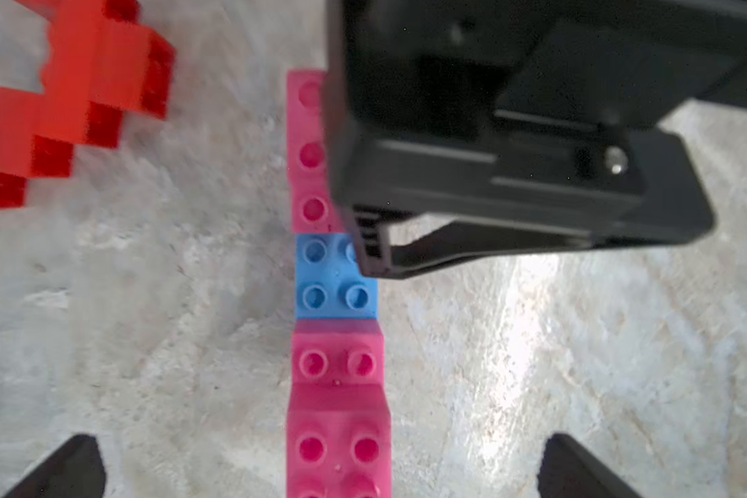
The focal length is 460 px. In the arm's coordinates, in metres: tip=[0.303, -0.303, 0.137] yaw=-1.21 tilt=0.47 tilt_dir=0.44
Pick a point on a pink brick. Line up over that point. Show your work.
Pink brick: pixel (339, 418)
Going straight down, the gripper lands at: (330, 351)
Error right in the picture: about 0.004 m
Error up in the picture: about -0.013 m
Picture right, in the arm's axes = (cos(yaw), sin(yaw)) = (cos(-1.21), sin(-1.21)) = (0.353, -0.936)
Picture up, in the arm's axes = (-sin(yaw), cos(yaw)) = (0.936, 0.353)
Move = error right * picture right + error up * picture up = 0.004 * (0.353, -0.936) + (-0.013) * (0.936, 0.353) = (-0.011, -0.008) m
New position = tip + move = (0.303, -0.303) + (-0.011, -0.008) = (0.292, -0.311) m
Distance to move = sqrt((-0.011)^2 + (-0.008)^2) = 0.014 m
Lined up before the move (within 0.02 m)? 0.014 < 0.02, so yes
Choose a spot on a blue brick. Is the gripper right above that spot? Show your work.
Blue brick: pixel (334, 295)
Going straight down, the gripper lands at: (330, 351)
Error right in the picture: about 0.001 m
Error up in the picture: about 0.014 m
Picture right, in the arm's axes = (cos(yaw), sin(yaw)) = (cos(-1.21), sin(-1.21)) = (0.353, -0.936)
Picture up, in the arm's axes = (-sin(yaw), cos(yaw)) = (0.936, 0.353)
Move = error right * picture right + error up * picture up = 0.001 * (0.353, -0.936) + 0.014 * (0.936, 0.353) = (0.013, 0.004) m
New position = tip + move = (0.303, -0.303) + (0.013, 0.004) = (0.316, -0.299) m
Distance to move = sqrt(0.013^2 + 0.004^2) = 0.014 m
Lined up (within 0.02 m)? 0.014 < 0.02, so yes
